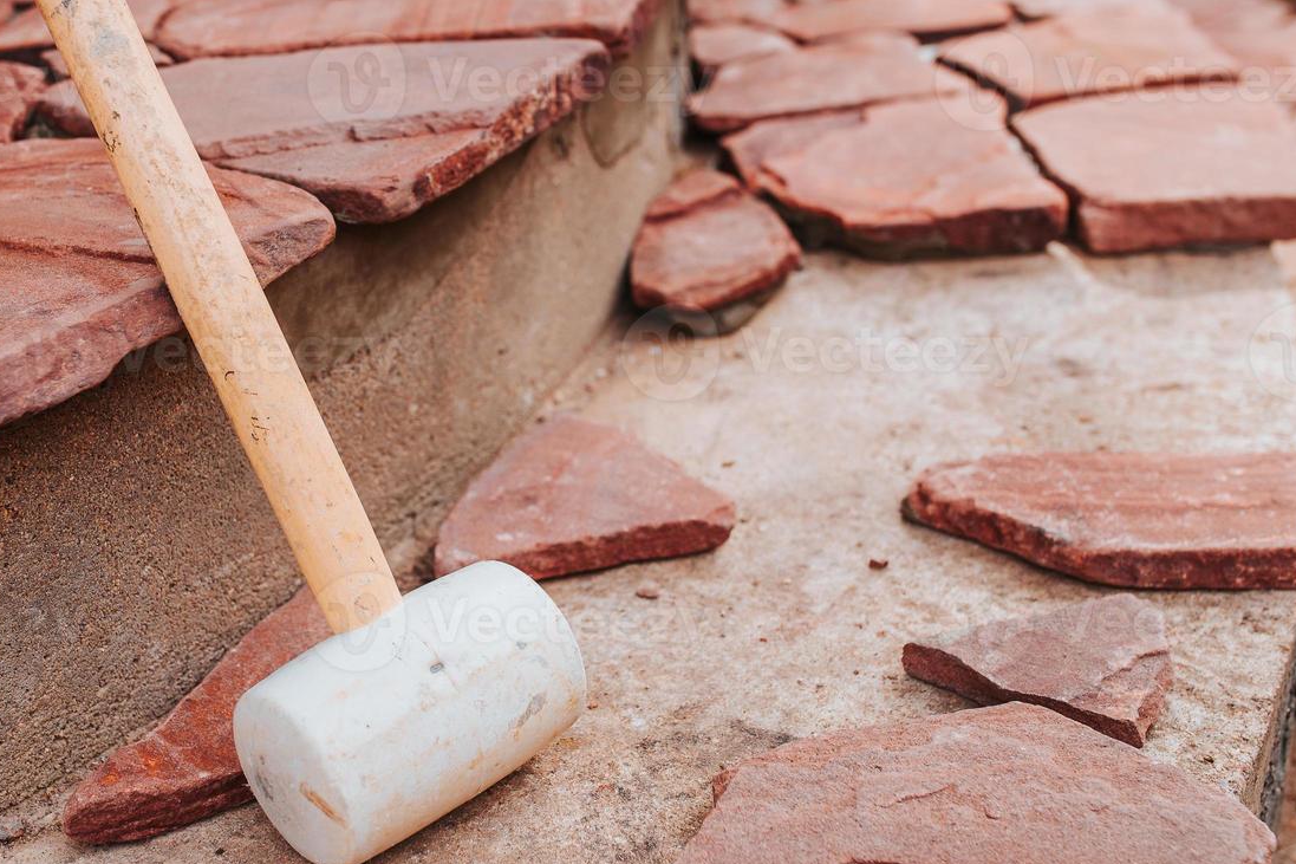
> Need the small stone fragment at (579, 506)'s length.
4.2 inches.
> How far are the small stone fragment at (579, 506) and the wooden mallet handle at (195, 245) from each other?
7.8 inches.
